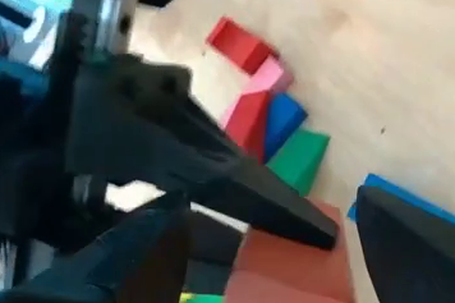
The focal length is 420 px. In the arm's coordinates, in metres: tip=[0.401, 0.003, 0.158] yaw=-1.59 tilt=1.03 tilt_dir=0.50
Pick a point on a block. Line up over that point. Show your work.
Block: at (290, 297)
Going straight down, the gripper lands at: (287, 210)
Gap right in the image ≈ 0.003 m
Gap up in the image ≈ -0.023 m
Image right, in the arm's axes = (cos(yaw), sin(yaw)) = (cos(-1.59), sin(-1.59)) = (-0.019, -1.000)
Image up, in the arm's axes = (-sin(yaw), cos(yaw)) = (1.000, -0.019)
Move = gap right × image right + gap up × image up = 0.003 × (-0.019, -1.000) + (-0.023) × (1.000, -0.019) = (-0.023, -0.003) m
Goal = tip + move = (0.401, 0.003) + (-0.023, -0.003) = (0.378, 0.000) m
Length of the move = √((-0.023)² + (-0.003)²) = 0.023 m
Lined up to begin with (within 0.02 m)? 0.023 ≥ 0.02, so no
